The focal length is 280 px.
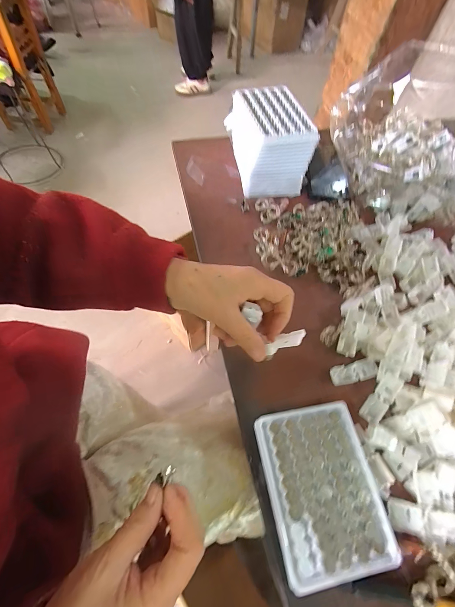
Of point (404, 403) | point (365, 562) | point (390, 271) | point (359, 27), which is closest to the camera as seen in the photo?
point (365, 562)

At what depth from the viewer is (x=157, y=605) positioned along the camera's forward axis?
17.4 centimetres

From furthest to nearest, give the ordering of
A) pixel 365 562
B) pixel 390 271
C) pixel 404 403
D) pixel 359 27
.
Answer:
pixel 359 27 > pixel 390 271 > pixel 404 403 > pixel 365 562

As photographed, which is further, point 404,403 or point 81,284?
point 404,403

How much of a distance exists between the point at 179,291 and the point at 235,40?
106.25 inches

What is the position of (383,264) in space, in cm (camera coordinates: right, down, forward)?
(21.7, -5.5, 38.8)

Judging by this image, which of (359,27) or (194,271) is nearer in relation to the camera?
(194,271)

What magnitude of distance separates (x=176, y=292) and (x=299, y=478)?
0.206 m

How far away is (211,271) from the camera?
25.6cm

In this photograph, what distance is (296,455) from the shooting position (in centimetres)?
26.7

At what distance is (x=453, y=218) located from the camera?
446 mm

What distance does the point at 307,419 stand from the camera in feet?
0.927

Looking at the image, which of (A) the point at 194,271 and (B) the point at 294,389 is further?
(B) the point at 294,389

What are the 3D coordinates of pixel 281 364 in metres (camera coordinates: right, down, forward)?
(0.062, 0.071, 0.323)

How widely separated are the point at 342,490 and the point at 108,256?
11.87 inches

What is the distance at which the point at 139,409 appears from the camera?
423mm

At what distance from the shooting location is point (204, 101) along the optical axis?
6.646ft

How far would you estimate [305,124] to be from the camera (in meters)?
0.394

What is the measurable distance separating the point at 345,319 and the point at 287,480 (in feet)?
0.619

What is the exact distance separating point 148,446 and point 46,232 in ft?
0.834

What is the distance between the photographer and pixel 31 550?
23.6cm

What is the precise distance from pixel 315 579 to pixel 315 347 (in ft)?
0.678

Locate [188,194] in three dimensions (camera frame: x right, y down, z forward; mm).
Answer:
(-63, -178, 453)
